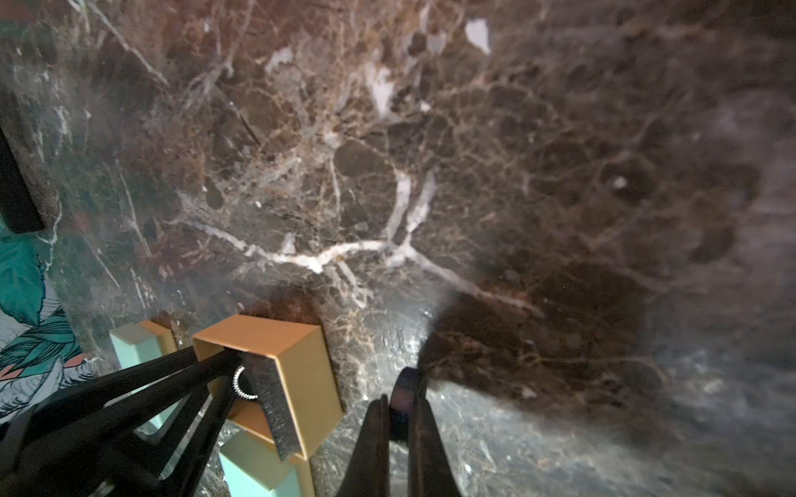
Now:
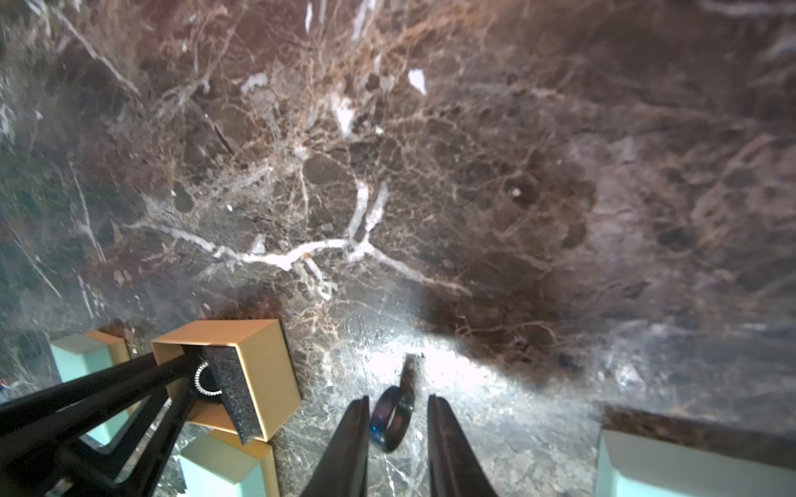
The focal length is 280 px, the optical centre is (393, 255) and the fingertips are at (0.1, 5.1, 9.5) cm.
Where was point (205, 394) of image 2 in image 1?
[244, 397]
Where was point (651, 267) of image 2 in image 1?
out of view
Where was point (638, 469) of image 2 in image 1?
out of view
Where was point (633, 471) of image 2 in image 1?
out of view
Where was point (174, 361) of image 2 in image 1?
[214, 358]
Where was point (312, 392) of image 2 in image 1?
[347, 404]
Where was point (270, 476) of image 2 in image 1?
[306, 482]
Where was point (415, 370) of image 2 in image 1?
[464, 397]
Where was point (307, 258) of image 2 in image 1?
[339, 261]
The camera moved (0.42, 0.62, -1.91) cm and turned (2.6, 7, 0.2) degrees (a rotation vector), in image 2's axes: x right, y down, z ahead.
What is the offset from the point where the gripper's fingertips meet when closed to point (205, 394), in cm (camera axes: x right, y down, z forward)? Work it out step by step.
Same point in image 1: (244, 397)
Lens distortion: small
With the camera's turn undone = (244, 397) rotated by (-2.6, -7, -0.2) degrees = (193, 426)
Shift in y = 426 - 394 = 32 px
Pixels from centre = 426 - 255 = 171 px
Depth = (focal length · move down - pixels from centre · move ahead) / shift = (280 · 0.62 - 171 · (-1.91)) / 32 = (173.6 - (-326.61)) / 32 = 500.21 / 32 = 15.6 cm
Right of the camera ≈ -10.5 cm
Down from the camera ≈ 7.3 cm
From the fingertips = (right, down, depth) - fingertips = (-10.5, 7.3, 15.6) - (0.1, 5.1, 9.5) = (-10.6, 2.2, 6.1) cm
Is that point where the fingertips would close? no
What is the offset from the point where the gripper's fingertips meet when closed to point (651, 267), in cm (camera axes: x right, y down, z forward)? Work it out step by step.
Same point in image 1: out of view, so can't triangulate
Estimated depth ≈ 8.0 cm
Right of the camera = (x - centre x) · depth / focal length = (651 - 393) · 8.0 / 280 = 7.4 cm
Down from the camera = (y - centre y) · depth / focal length = (267 - 255) · 8.0 / 280 = 0.3 cm
From the fingertips = (right, down, depth) - fingertips = (7.4, 0.3, 8.0) - (0.1, 5.1, 9.5) = (7.3, -4.8, -1.5) cm
Is that point where the fingertips would close? no
